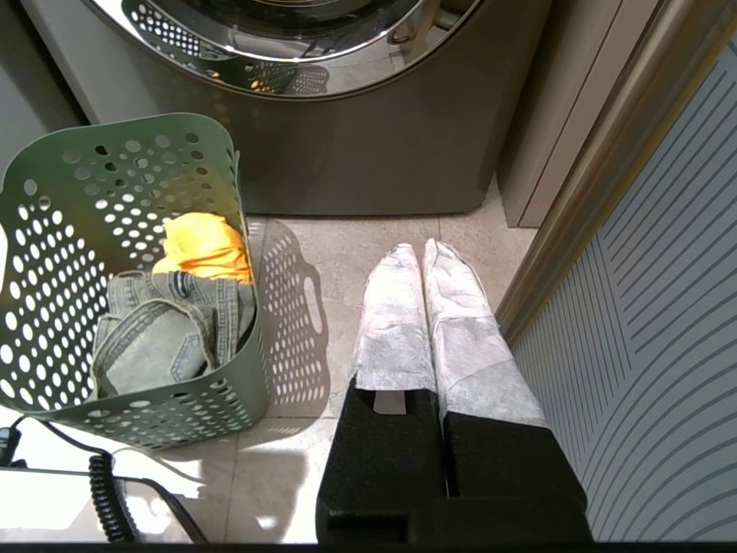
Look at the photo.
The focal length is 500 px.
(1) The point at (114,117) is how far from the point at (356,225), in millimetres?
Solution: 438 mm.
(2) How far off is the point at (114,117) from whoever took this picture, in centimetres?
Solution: 76.5 cm.
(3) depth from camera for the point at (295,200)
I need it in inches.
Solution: 35.6 in.
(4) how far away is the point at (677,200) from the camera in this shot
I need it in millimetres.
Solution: 308 mm.
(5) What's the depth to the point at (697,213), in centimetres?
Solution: 29.0 cm.
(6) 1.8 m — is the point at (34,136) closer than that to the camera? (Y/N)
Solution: Y.
